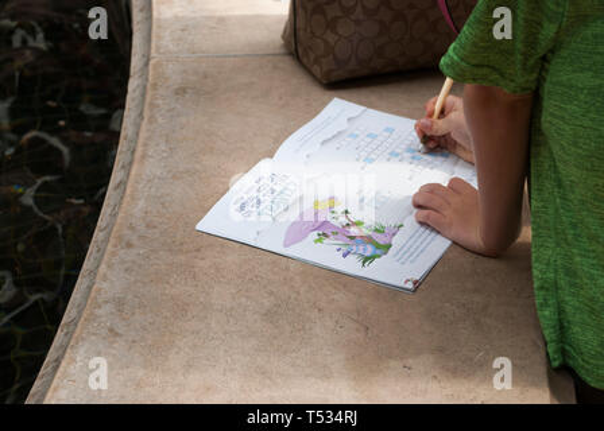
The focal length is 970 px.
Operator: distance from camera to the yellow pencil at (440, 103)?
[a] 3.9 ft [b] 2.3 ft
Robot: a
